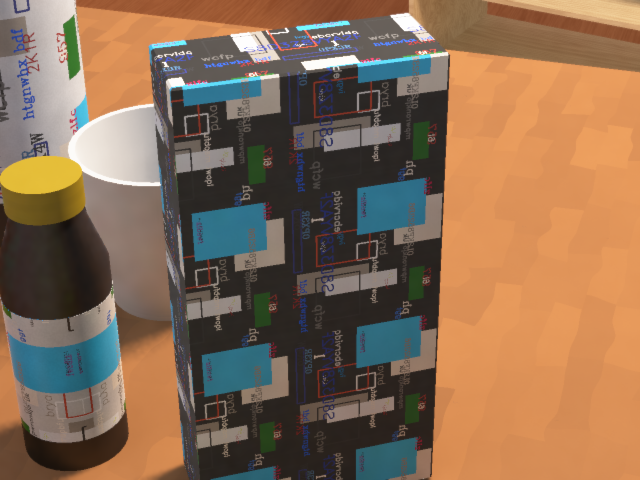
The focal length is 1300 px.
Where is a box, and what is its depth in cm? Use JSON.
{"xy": [304, 246], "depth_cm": 44.5}
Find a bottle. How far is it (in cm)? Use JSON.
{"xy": [60, 318], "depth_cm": 48.7}
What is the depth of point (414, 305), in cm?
47.2
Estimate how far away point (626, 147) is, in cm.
76.5
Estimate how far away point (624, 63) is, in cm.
216.6
